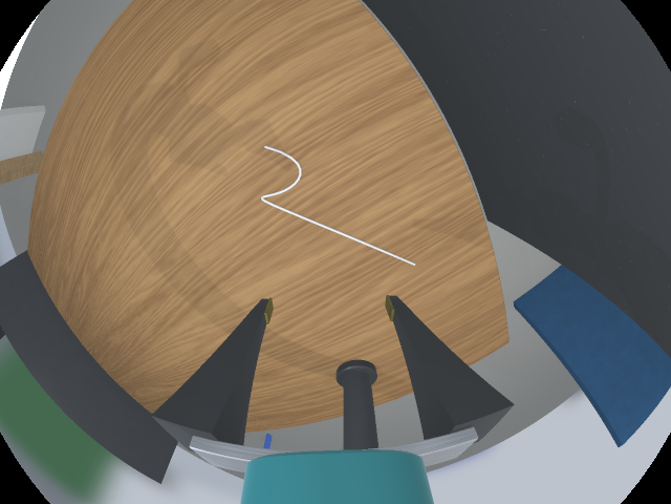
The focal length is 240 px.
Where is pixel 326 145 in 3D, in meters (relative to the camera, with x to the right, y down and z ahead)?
(-0.012, -0.148, 0.306)

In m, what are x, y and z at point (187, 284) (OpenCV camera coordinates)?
(-0.290, 0.063, 0.398)

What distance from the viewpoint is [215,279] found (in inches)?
15.44

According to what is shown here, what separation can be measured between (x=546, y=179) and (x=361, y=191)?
1.788ft

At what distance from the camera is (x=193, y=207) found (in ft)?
1.117

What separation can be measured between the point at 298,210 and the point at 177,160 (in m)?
0.226

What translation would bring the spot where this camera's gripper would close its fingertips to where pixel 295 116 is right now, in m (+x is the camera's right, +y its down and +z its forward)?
(-0.052, -0.224, 0.129)

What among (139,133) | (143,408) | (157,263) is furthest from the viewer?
(143,408)

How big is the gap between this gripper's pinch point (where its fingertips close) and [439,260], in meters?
0.277

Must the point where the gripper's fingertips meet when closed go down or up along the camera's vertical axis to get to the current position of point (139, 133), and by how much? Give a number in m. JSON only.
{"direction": "up", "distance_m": 0.247}

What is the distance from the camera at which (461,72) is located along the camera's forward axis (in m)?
0.500

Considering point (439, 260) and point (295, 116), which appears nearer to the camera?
point (295, 116)

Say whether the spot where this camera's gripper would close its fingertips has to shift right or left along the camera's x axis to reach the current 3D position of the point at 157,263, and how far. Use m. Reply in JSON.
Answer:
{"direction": "left", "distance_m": 0.353}

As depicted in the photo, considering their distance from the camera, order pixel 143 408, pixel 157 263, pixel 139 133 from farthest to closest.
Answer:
pixel 143 408, pixel 157 263, pixel 139 133

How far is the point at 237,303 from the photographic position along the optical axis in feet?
1.348

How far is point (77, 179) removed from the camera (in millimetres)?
304

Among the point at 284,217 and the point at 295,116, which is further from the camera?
the point at 284,217

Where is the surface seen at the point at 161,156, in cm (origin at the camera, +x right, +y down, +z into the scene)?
(-29.6, -16.2, 30.5)

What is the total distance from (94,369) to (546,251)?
185.2 cm

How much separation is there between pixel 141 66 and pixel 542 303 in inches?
71.91

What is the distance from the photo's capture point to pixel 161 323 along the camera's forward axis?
1.464 ft

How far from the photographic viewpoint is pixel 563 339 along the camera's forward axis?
0.724m

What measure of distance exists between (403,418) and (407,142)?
2.089 meters

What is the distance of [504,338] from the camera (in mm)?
448

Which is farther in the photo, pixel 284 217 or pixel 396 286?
pixel 396 286

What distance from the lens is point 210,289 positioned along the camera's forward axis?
40.0 cm

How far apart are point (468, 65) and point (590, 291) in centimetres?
132.9
